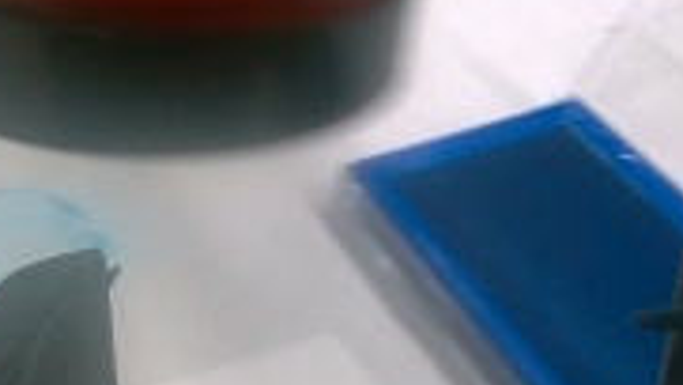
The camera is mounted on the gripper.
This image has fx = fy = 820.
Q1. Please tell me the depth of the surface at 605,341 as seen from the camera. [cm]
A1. 19.6

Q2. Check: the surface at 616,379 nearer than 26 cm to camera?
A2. yes

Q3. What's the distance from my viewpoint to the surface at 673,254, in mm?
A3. 220

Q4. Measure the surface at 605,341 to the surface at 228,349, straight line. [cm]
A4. 9.1

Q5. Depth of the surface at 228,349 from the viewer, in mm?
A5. 197

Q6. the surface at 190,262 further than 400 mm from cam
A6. no

